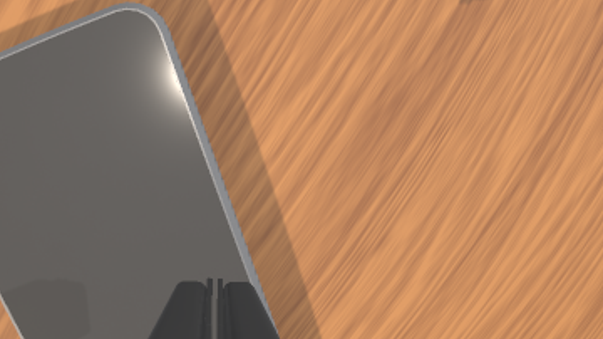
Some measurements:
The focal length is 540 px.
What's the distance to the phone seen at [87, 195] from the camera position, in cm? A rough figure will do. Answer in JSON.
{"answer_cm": 13}

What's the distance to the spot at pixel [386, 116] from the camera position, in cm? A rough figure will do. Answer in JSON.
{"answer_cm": 15}

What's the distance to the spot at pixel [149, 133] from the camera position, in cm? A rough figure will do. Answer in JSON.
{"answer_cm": 13}

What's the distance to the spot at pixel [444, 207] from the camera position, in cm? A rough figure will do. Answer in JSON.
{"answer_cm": 16}

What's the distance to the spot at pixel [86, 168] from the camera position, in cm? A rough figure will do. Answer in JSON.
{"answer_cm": 13}

